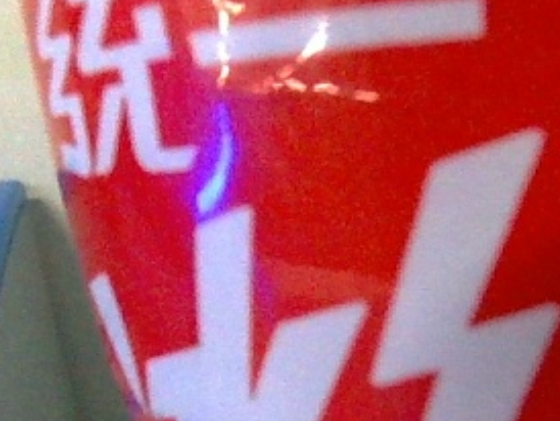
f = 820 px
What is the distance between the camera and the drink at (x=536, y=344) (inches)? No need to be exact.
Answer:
2 in
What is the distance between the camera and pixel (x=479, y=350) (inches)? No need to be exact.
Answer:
2 in
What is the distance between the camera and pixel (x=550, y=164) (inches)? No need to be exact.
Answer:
2 in
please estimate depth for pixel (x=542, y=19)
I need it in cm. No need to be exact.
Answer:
6 cm
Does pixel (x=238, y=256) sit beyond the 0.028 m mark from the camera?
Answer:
Yes
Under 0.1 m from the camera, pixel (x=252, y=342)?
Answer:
Yes
